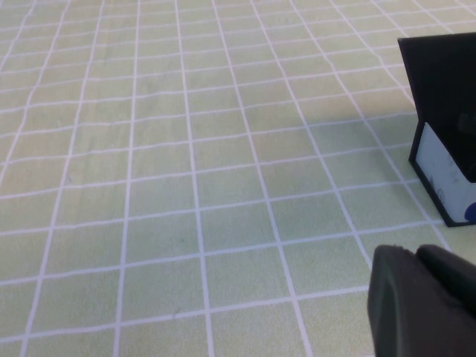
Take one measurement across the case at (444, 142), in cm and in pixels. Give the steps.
Actual size ≈ 11.7 cm
Edges: (436, 36), (452, 226)
Size in the image = √((452 - 436)² + (226 - 36)²) = 191 px
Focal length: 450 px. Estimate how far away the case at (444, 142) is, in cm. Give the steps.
Depth = focal length × actual size / size in the image = 450 × 11.7 / 191 = 27.6 cm
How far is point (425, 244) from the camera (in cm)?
27.1
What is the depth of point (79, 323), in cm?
24.9
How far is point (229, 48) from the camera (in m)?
0.481
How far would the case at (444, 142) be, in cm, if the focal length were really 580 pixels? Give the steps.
Depth = focal length × actual size / size in the image = 580 × 11.7 / 191 = 35.5 cm
